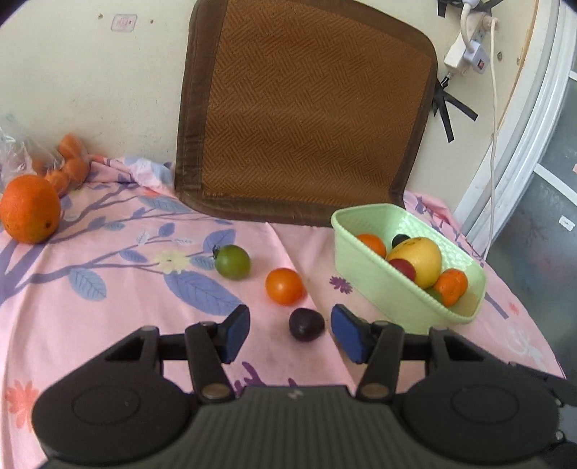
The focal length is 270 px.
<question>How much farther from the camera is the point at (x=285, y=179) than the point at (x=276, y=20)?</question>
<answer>Looks like 14.7 centimetres.</answer>
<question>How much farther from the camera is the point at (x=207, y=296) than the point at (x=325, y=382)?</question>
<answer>Looks like 3.0 centimetres.</answer>
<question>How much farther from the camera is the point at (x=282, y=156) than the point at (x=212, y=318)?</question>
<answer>Looks like 19.0 centimetres.</answer>
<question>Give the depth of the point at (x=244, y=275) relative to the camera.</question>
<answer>About 21.8 centimetres.</answer>
